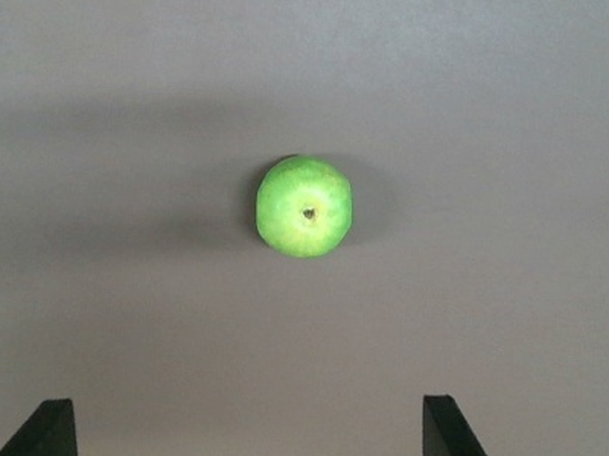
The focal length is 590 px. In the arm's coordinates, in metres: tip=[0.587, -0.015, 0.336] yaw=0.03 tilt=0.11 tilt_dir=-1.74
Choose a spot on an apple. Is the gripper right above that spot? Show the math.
Apple: pixel (303, 215)
Going straight down, the gripper lands at: (277, 192)
Offset right in the picture: about 0.019 m
Offset up in the picture: about -0.017 m
Picture right, in the arm's axes = (cos(yaw), sin(yaw)) = (cos(0.03), sin(0.03)) = (1.000, 0.030)
Picture up, in the arm's axes = (-sin(yaw), cos(yaw)) = (-0.030, 1.000)
Move = offset right * picture right + offset up * picture up = 0.019 * (1.000, 0.030) + (-0.017) * (-0.030, 1.000) = (0.020, -0.016) m
New position = tip + move = (0.587, -0.015) + (0.020, -0.016) = (0.607, -0.031) m
Length of the move = sqrt(0.020^2 + (-0.016)^2) = 0.026 m
Lined up (within 0.02 m)? 0.026 >= 0.02, so no
